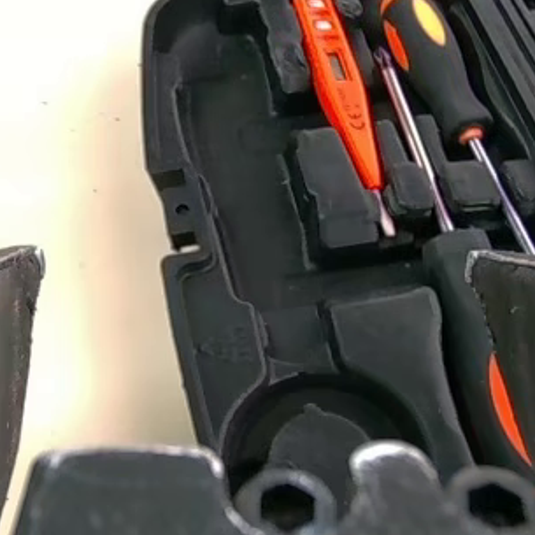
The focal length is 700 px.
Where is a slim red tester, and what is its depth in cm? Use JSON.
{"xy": [334, 79], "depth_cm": 27.2}
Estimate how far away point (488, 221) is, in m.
0.24
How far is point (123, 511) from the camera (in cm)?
4.7
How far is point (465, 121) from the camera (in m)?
0.26
